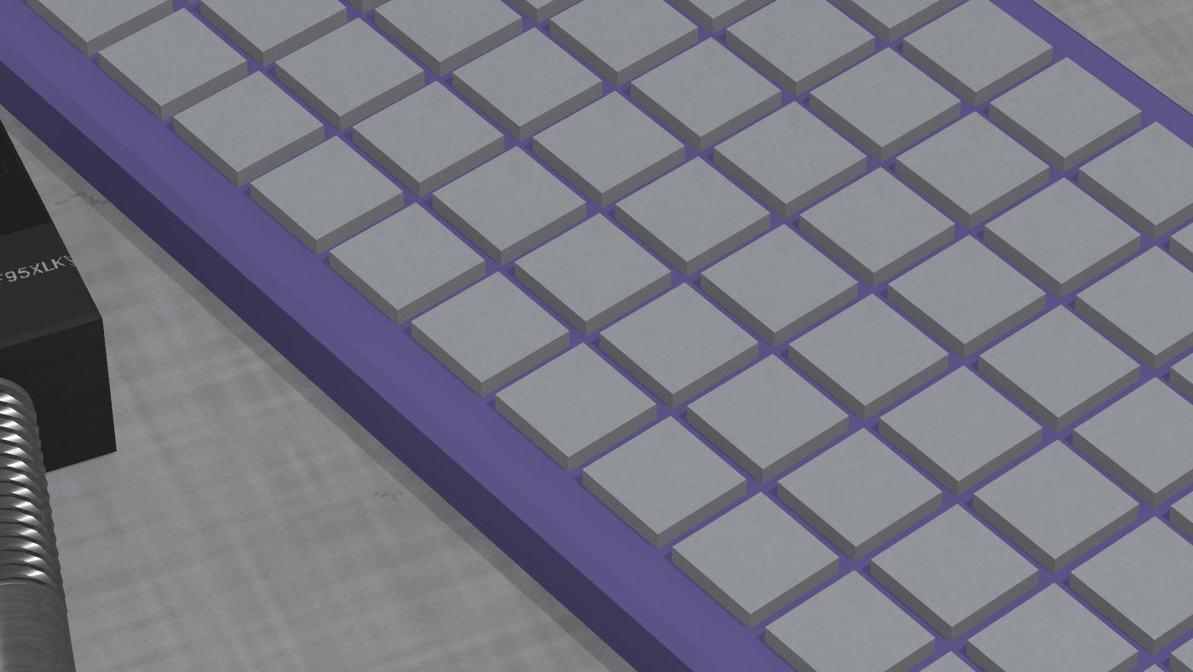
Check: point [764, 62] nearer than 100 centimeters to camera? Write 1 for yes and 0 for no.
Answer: 1
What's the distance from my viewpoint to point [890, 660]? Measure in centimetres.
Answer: About 61.4 centimeters from the camera.
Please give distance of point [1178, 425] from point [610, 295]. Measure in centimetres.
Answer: Looks like 8.3 centimeters.
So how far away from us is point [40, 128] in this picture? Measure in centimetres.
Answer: Looks like 70.8 centimeters.
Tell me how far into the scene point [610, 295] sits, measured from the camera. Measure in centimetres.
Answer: Somewhere near 66.4 centimeters.
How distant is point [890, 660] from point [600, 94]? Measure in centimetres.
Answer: That's roughly 12.2 centimeters.
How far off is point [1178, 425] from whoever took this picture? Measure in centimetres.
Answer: 64.5 centimeters, roughly.
